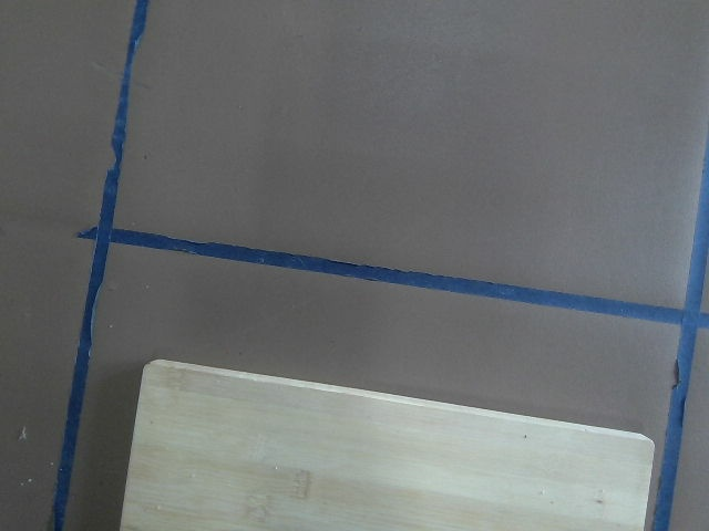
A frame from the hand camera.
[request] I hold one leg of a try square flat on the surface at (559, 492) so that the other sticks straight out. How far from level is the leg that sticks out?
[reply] Approximately 90 degrees.
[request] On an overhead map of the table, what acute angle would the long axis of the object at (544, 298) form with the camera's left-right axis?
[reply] Approximately 8 degrees.
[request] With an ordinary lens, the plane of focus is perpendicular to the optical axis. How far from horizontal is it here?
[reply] Approximately 4 degrees.
